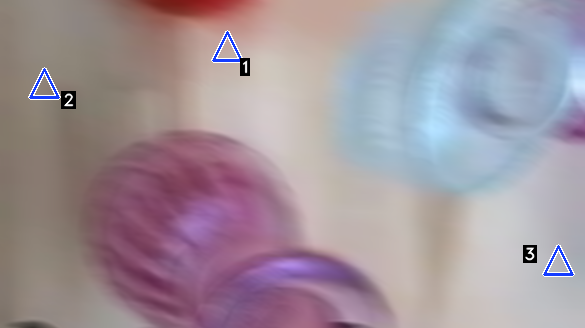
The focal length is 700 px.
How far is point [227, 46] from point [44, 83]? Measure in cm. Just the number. 7
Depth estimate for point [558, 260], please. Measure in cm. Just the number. 31
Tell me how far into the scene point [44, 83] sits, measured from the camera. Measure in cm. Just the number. 24
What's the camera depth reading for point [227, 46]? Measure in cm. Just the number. 26
